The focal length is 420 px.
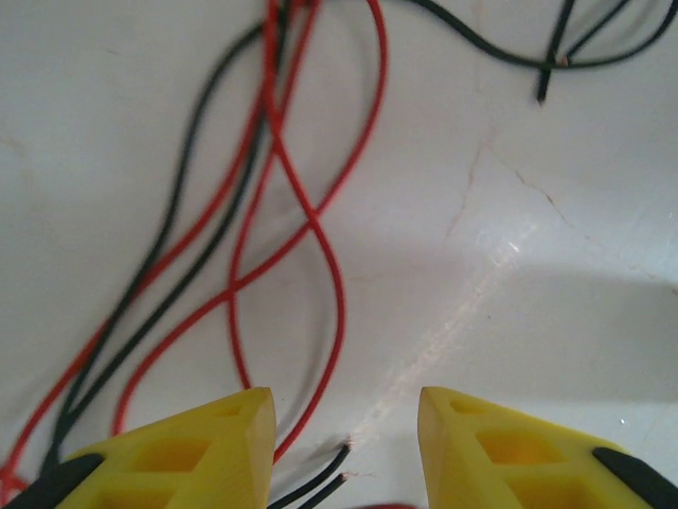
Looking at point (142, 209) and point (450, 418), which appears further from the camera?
point (142, 209)

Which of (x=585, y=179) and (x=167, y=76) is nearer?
(x=167, y=76)

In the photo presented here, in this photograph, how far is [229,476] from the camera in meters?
0.06

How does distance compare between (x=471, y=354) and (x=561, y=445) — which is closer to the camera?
(x=561, y=445)

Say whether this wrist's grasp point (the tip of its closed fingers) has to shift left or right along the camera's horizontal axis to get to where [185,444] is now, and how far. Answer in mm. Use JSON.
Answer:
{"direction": "left", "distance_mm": 28}

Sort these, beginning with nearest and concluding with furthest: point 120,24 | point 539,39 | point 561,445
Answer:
point 561,445 < point 120,24 < point 539,39

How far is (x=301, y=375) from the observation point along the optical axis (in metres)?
0.16

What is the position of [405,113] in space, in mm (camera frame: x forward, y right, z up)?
(150, 24, 50)

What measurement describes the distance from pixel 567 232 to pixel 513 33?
0.08 meters

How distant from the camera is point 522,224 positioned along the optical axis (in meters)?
0.16

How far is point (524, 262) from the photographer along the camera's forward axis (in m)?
0.16

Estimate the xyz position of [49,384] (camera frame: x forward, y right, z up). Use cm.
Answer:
(14.3, -10.1, -4.5)

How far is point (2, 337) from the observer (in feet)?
0.46

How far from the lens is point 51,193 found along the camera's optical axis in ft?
0.45

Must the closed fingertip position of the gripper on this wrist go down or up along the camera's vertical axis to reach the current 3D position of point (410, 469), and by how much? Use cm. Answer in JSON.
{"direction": "down", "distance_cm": 5.2}

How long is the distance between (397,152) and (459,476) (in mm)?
112

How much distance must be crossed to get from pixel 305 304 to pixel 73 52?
0.11m

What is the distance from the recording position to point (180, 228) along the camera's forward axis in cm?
14.3

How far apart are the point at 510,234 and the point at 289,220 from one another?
0.279 ft

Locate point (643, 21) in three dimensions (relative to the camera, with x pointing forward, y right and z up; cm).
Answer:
(15.8, 11.6, 8.9)

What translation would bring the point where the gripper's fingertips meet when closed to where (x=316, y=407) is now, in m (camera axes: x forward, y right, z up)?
(0.064, -0.010, -0.023)

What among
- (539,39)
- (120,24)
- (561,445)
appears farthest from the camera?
(539,39)

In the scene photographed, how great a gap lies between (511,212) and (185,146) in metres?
0.12

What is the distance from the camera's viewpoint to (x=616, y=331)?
17.4 centimetres

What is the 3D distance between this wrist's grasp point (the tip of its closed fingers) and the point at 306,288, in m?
0.06

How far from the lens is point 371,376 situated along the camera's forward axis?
160 millimetres

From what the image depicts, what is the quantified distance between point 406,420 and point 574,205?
10.8 centimetres
